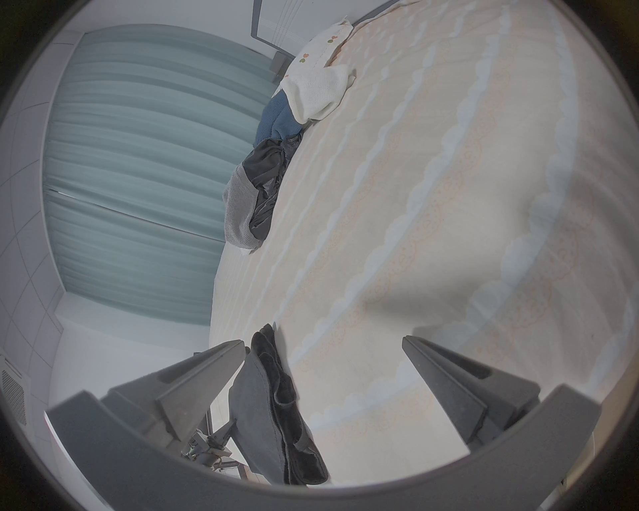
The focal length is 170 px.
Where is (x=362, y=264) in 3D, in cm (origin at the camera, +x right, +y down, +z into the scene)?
(3.6, 0.7, 14.1)

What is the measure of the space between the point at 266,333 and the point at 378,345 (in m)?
0.185

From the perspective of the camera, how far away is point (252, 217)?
0.375 metres

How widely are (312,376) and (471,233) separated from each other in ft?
0.599

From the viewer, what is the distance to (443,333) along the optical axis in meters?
0.079

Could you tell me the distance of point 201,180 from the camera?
1240 mm

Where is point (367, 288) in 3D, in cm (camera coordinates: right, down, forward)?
(3.8, 2.5, 13.1)

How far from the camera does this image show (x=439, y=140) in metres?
0.099

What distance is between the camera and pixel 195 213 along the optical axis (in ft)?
4.521

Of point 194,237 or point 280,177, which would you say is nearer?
point 280,177

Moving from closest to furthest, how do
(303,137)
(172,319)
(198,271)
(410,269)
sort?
(410,269) < (303,137) < (198,271) < (172,319)

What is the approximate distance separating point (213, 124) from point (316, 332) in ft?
5.315

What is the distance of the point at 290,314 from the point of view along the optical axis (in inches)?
8.63

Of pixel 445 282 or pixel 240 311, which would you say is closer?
pixel 445 282

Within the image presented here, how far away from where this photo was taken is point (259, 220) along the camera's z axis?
0.374 metres

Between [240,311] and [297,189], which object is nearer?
[297,189]

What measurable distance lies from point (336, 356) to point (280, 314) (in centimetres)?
12.5

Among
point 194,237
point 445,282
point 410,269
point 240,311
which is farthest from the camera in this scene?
point 194,237

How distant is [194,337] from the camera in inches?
82.92

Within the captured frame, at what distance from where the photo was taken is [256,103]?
3.388ft

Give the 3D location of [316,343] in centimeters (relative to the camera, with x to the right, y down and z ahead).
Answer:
(-0.3, 8.9, 16.4)

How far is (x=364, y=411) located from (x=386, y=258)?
117 millimetres

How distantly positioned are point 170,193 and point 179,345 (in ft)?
6.780
